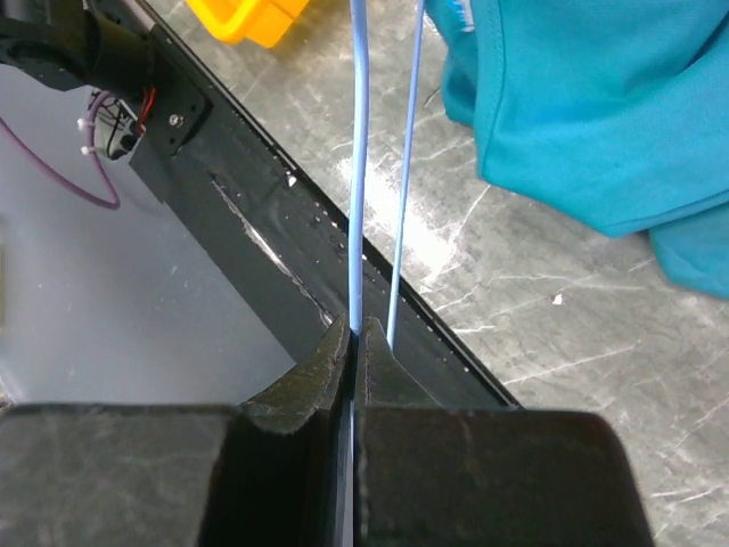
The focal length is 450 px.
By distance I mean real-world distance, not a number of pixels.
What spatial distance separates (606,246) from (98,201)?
0.50 meters

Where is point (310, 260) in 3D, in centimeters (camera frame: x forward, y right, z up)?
(39.2, -5.5, 0.9)

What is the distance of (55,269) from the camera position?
532mm

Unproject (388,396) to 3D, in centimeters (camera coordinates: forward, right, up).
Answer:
(8.2, 0.3, -2.3)

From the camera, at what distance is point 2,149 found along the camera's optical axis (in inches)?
22.09

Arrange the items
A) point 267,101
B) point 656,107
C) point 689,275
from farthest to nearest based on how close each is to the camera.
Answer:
point 267,101
point 689,275
point 656,107

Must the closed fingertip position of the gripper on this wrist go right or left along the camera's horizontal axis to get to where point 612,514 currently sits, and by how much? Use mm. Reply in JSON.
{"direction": "right", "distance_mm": 21}

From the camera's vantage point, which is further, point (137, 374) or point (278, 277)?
point (137, 374)

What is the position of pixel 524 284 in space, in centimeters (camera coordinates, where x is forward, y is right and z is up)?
(32.5, 11.0, -1.0)

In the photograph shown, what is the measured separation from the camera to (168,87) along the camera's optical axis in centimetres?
43.7

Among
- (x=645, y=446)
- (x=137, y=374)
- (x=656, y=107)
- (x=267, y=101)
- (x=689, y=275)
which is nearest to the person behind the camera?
(x=656, y=107)

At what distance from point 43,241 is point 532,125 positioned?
57.3 cm

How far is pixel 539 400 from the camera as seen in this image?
32.6 cm

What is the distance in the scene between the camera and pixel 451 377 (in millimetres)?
349

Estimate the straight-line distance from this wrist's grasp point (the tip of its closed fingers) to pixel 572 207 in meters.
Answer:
0.15

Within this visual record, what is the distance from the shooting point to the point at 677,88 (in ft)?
0.70

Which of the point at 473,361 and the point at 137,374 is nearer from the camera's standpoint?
the point at 473,361

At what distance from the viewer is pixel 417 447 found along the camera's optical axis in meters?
0.03

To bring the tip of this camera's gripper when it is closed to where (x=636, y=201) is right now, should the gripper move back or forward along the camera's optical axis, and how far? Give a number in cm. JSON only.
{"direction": "forward", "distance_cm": 7.5}

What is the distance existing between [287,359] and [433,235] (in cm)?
17.5

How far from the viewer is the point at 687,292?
0.28m

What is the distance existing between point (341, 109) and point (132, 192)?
25.4 centimetres

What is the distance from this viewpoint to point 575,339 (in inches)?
12.34

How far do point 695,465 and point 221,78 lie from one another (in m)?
0.49

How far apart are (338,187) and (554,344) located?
0.21 meters

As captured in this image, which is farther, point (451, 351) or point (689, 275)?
point (451, 351)

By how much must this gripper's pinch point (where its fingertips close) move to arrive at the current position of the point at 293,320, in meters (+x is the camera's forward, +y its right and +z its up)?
(0.252, -0.066, -0.026)
